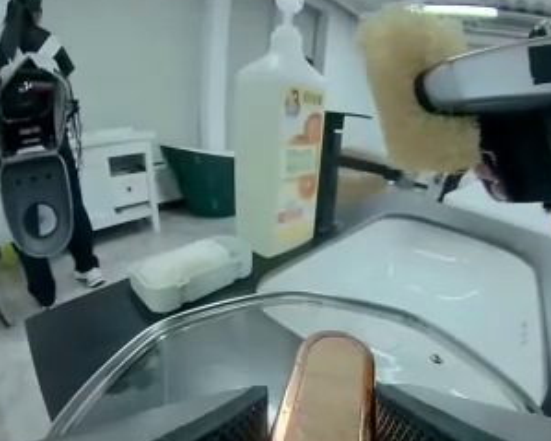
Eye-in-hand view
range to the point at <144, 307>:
9.9 in
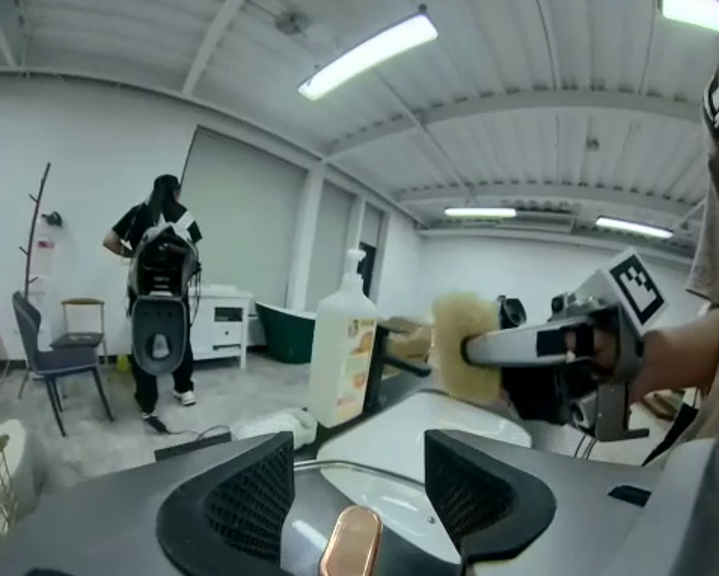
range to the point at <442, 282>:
193.7 in
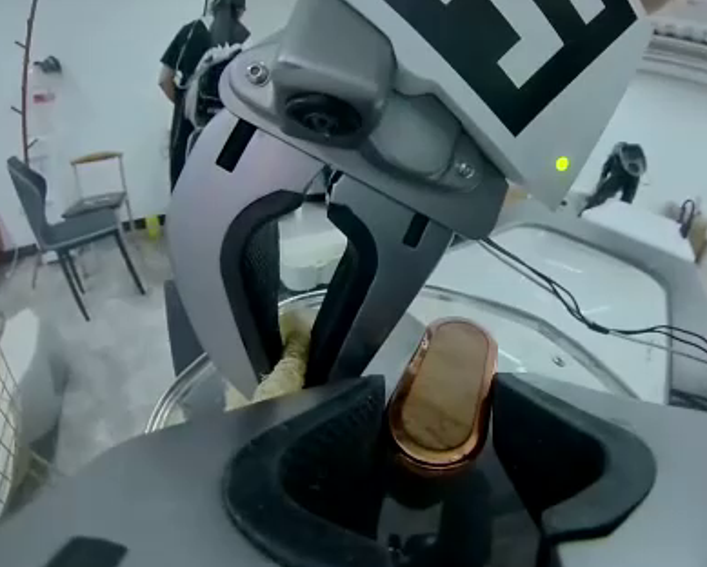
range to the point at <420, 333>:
8.8 in
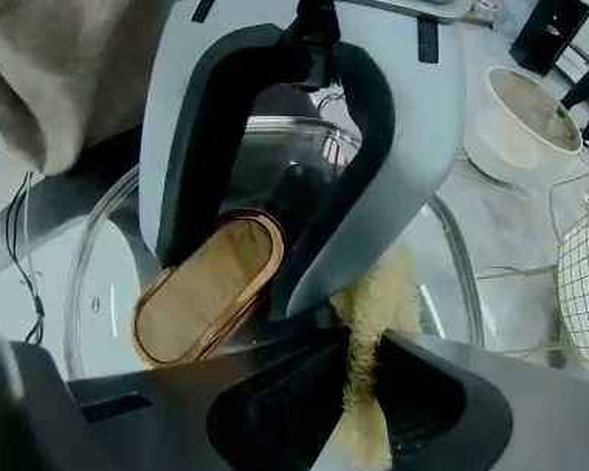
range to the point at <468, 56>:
58.9 in
